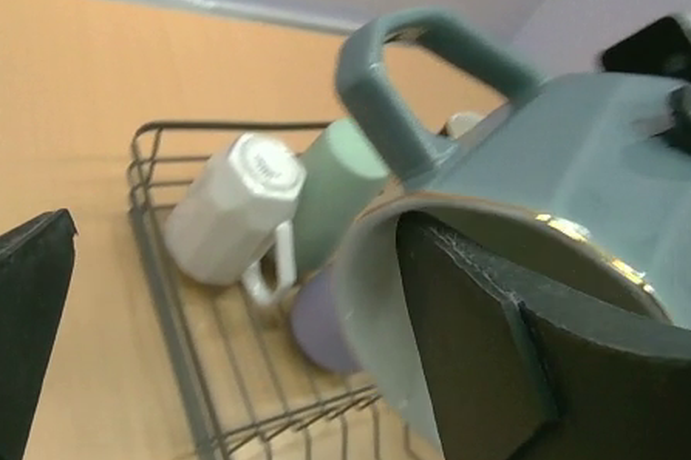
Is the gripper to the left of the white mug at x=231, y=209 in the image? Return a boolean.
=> False
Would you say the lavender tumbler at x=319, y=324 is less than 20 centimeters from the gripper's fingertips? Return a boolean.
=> False
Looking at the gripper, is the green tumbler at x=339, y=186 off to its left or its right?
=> Right
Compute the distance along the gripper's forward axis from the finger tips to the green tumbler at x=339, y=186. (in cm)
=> 18.8 centimeters
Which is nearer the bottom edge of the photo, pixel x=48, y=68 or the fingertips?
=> The fingertips
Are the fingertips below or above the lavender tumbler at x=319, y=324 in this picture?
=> Above
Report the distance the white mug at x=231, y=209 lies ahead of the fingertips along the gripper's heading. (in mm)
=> 157 millimeters
